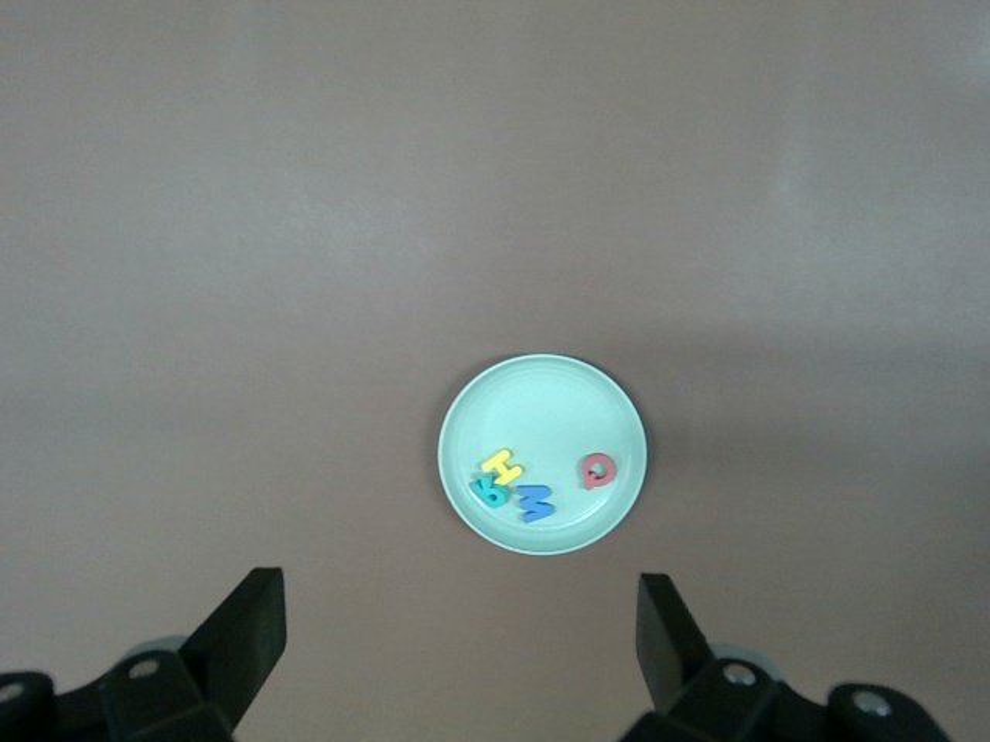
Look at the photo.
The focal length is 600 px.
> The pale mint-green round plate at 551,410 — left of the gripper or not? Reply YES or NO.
NO
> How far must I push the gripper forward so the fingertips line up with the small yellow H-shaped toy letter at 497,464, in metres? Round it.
0.43 m
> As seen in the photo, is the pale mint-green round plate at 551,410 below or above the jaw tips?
above
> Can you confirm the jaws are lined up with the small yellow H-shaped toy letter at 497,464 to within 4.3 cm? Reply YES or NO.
NO
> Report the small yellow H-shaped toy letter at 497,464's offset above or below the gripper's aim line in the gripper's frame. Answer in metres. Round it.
down by 0.06 m
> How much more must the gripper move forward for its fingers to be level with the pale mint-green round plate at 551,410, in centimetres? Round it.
43 cm
